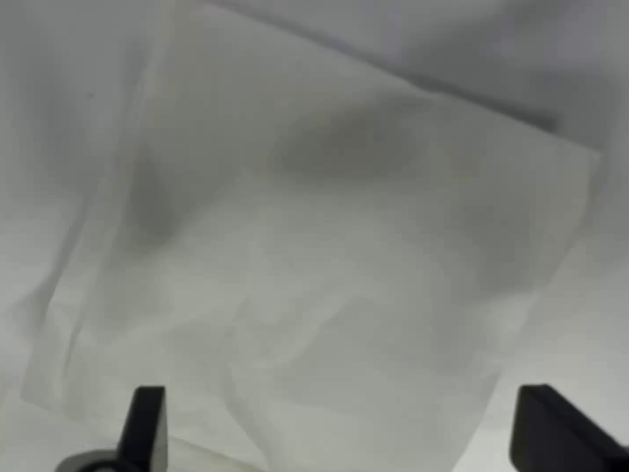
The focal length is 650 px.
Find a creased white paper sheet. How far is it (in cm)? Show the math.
Position in the image: (333, 220)
Edges: (99, 196), (502, 365)
Apparent size = √((502 − 99)² + (365 − 196)²) = 437 px
True size ≈ 13.1 cm
Depth = focal length × true size / apparent size = 650 × 13.1 / 437 = 19.5 cm
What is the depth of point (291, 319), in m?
0.198
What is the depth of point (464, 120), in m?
0.176
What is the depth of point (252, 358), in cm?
20.3
